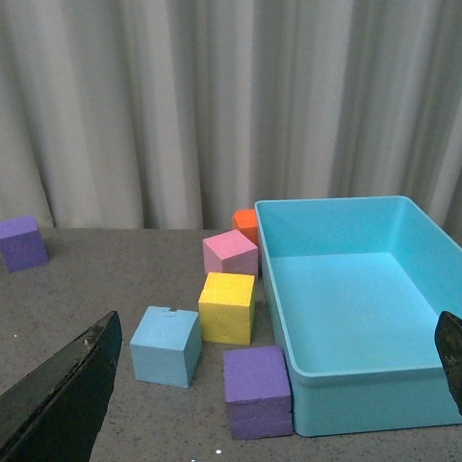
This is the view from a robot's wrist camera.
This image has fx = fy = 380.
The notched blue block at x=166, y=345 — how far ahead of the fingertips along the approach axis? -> 0.210 meters
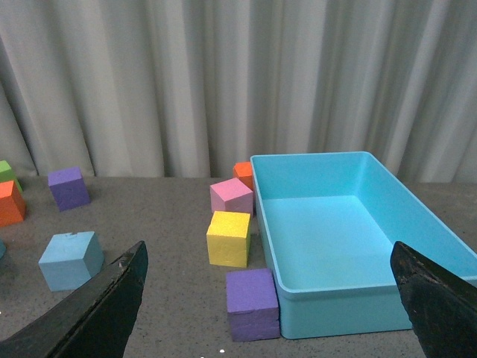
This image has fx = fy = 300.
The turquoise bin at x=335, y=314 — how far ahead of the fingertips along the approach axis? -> 0.139 meters
